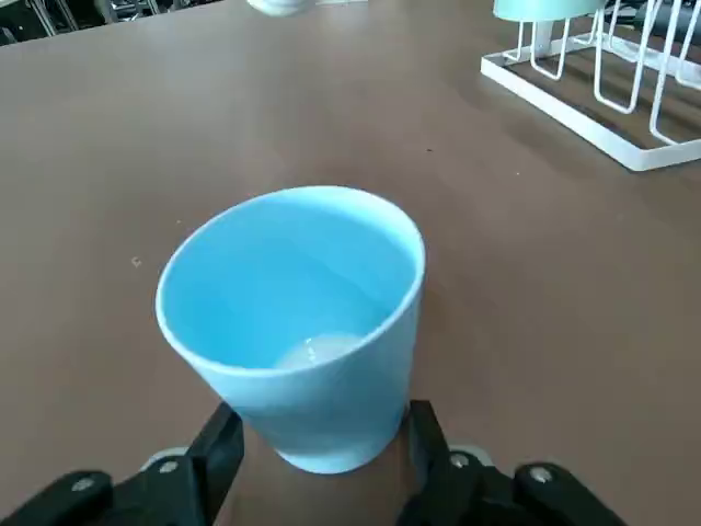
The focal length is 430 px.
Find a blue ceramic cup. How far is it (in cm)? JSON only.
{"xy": [288, 298], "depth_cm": 16.5}
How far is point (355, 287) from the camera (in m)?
0.164
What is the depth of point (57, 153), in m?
0.412
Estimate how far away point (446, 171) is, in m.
0.298
